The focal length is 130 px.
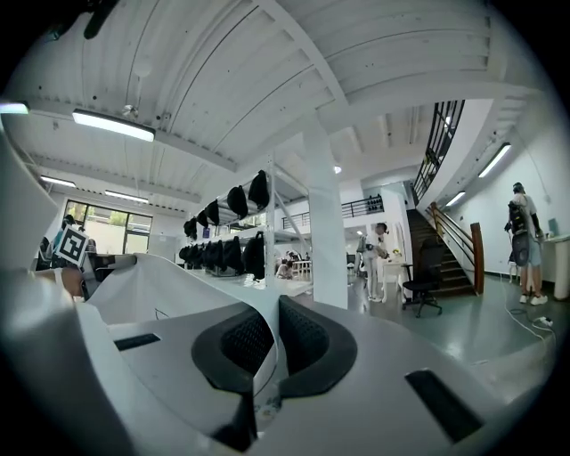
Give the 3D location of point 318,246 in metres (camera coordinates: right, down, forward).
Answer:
(0.276, 0.132, 1.051)

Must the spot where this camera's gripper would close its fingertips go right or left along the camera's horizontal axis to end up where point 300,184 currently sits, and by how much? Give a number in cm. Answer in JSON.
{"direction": "right", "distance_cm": 15.6}

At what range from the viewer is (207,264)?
3.771 feet

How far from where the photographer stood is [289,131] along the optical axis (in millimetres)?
1429

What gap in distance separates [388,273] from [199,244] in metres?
3.047

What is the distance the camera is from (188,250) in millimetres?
1650

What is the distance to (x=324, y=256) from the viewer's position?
1011mm

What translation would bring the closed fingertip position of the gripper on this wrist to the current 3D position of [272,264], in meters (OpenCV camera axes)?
(-0.051, 0.134, 0.612)

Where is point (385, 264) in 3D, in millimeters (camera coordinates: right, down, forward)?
(1862, 648, 2100)

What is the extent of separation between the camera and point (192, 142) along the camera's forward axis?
156.1 centimetres

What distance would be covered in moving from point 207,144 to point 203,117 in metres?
0.490

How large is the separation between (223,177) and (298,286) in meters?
2.418

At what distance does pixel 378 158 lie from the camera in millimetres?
5040

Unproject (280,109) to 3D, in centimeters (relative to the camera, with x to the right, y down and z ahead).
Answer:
(-4.1, -136.8, 124.6)

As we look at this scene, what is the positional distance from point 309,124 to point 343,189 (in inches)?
233.62

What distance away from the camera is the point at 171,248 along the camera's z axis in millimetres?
3713

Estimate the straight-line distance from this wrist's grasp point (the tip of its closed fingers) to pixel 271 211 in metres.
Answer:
0.686

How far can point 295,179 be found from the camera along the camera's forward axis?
1.078 metres

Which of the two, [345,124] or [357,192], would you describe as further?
[357,192]

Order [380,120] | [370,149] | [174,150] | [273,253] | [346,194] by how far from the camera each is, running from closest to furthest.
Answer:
[273,253], [174,150], [380,120], [370,149], [346,194]

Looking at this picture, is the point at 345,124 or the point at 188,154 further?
the point at 188,154

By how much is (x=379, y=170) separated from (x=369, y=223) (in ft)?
8.309

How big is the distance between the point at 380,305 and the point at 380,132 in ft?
19.070

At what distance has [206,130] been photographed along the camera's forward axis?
55.65 inches

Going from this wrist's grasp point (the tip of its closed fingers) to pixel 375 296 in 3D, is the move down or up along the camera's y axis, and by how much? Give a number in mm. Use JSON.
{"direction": "down", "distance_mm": 1276}

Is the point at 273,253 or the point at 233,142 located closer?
the point at 273,253

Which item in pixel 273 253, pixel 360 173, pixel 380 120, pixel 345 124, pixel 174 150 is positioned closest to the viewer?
pixel 273 253
